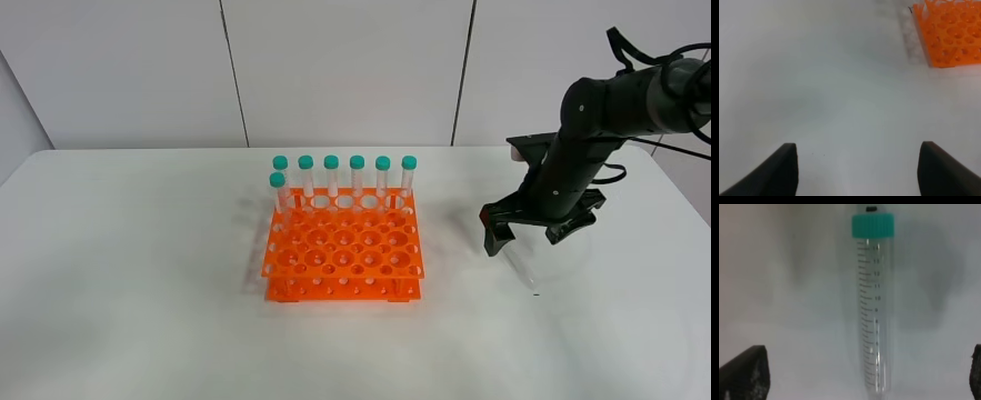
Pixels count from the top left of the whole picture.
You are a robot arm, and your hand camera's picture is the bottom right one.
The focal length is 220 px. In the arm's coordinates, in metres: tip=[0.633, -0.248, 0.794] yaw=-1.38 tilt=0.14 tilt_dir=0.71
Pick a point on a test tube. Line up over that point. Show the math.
Test tube: pixel (872, 308)
Going straight down, the gripper lands at: (870, 313)
Gap right in the picture ≈ 0.002 m
Gap up in the picture ≈ 0.005 m
Picture right, in the arm's axes = (cos(yaw), sin(yaw)) = (cos(-1.38), sin(-1.38)) = (0.190, -0.982)
Picture up, in the arm's axes = (-sin(yaw), cos(yaw)) = (0.982, 0.190)
Move = gap right × picture right + gap up × picture up = 0.002 × (0.190, -0.982) + 0.005 × (0.982, 0.190) = (0.005, -0.001) m
New position = tip + move = (0.633, -0.248) + (0.005, -0.001) = (0.638, -0.249) m
Distance to move = √(0.005² + (-0.001)²) = 0.005 m
Lined up before moving (within 0.02 m)? 0.005 < 0.02, so yes
